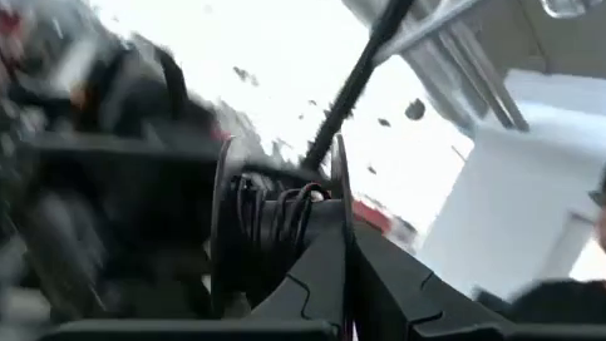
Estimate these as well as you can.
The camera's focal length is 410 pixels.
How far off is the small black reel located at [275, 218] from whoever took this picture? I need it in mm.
Around 119 mm.
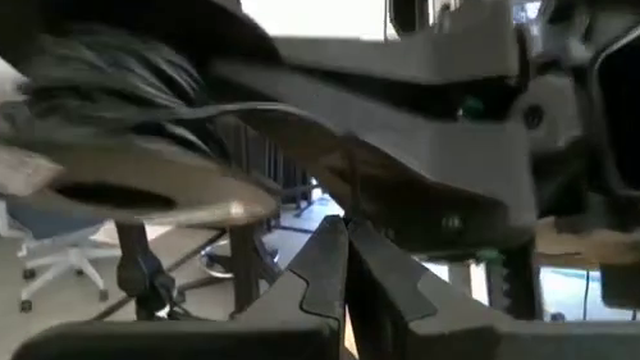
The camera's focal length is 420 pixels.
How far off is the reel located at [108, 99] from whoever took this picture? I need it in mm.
Around 80 mm.
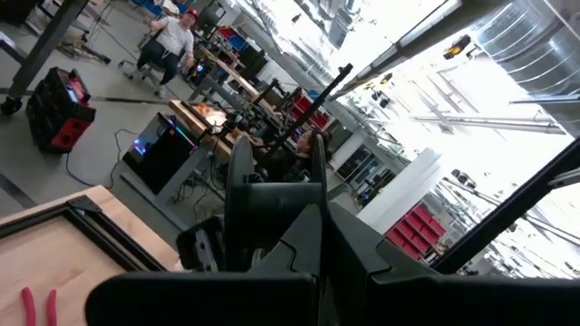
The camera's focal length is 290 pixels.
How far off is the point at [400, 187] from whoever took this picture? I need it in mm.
Around 4447 mm.
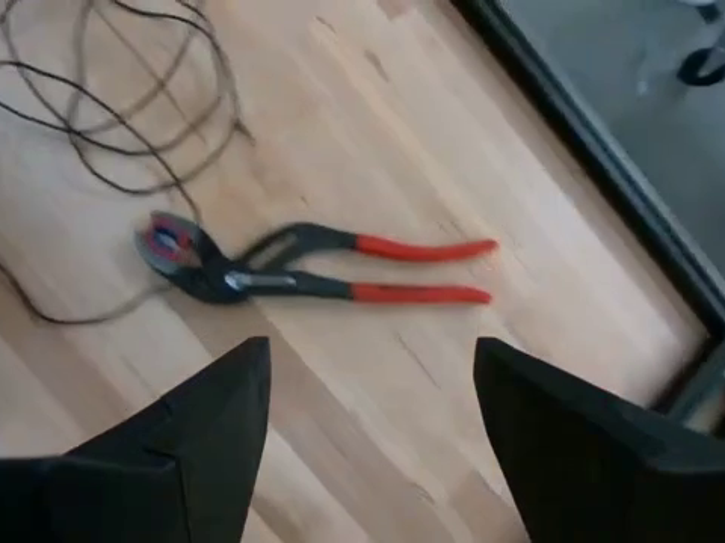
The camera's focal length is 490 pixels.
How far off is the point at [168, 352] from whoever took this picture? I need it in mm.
Around 306 mm.
